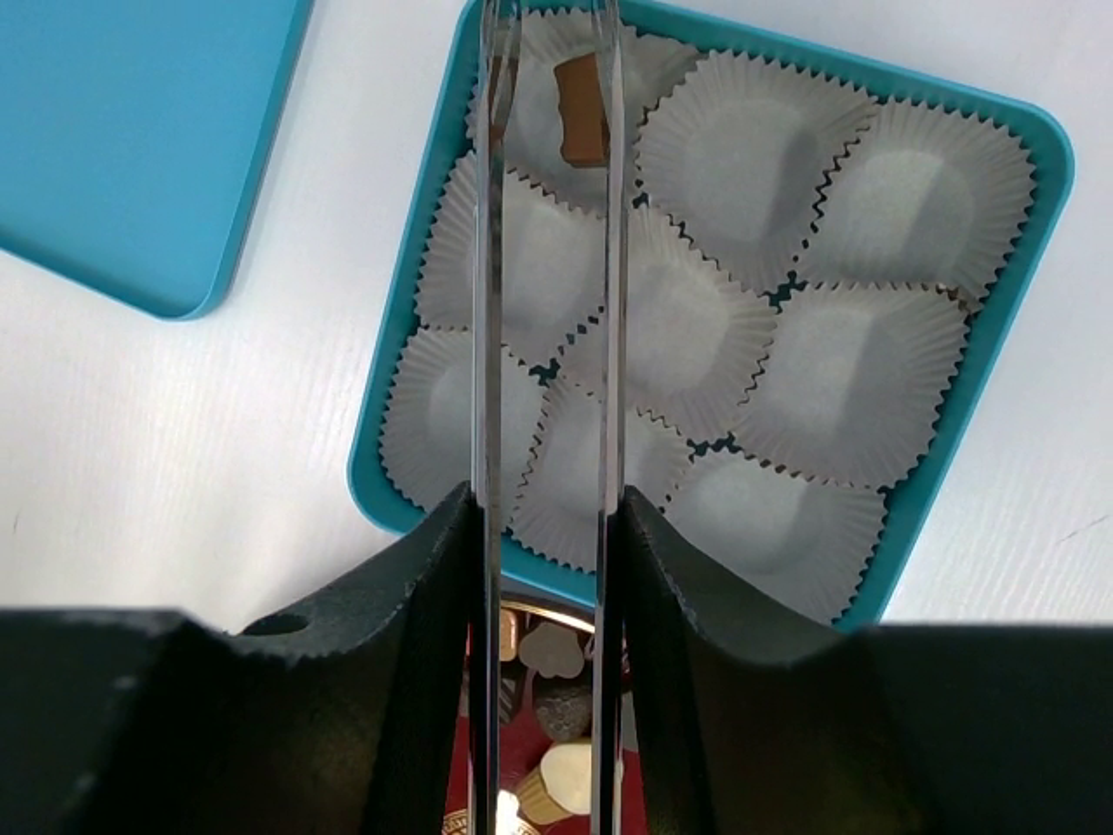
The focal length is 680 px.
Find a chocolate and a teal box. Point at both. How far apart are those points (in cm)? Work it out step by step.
Chocolate: pixel (585, 143), depth ≈ 23.2 cm
Teal box: pixel (1040, 134), depth ≈ 19.0 cm
Gap in the image plane ≈ 12.8 cm
Depth gap = 23.2 − 19.0 = 4.2 cm
Total distance = √(gap in the image plane² + depth gap²) = √(12.8² + 4.2²) = 13.5 cm
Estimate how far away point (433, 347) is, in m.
0.25
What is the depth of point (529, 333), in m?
0.25
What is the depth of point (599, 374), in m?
0.25
